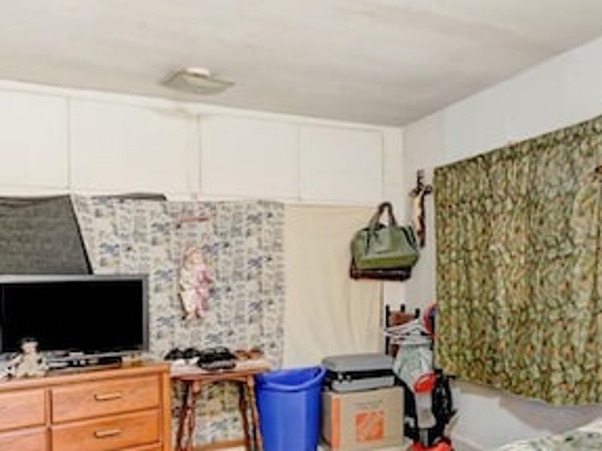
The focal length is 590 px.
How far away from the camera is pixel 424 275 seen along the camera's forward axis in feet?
13.8

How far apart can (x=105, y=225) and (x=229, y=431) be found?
154 centimetres

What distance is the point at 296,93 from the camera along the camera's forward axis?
3.86 meters

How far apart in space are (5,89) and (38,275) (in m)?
1.11

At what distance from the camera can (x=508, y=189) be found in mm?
3156

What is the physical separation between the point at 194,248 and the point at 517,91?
228 centimetres

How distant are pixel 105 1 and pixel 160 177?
5.21 ft

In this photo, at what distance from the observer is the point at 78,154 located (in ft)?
13.1

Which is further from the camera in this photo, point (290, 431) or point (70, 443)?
point (290, 431)

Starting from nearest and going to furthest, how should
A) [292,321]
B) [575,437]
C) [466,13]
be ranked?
[575,437] < [466,13] < [292,321]

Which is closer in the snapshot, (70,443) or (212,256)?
(70,443)

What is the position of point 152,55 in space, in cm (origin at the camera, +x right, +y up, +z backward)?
(-71, 85, -328)

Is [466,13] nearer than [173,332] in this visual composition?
Yes

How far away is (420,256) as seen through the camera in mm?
4245

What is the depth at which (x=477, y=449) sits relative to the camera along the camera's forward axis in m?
3.51

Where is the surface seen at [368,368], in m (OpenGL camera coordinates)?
(0.48, -0.99, -4.01)

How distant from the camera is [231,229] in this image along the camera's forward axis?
419 cm

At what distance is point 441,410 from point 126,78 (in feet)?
9.03

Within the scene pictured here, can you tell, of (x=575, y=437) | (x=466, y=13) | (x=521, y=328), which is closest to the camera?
(x=575, y=437)

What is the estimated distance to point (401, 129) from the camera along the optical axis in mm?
4650

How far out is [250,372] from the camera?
145 inches

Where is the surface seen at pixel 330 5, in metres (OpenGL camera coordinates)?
(0.14, 0.91, -2.53)

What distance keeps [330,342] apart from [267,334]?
488 millimetres
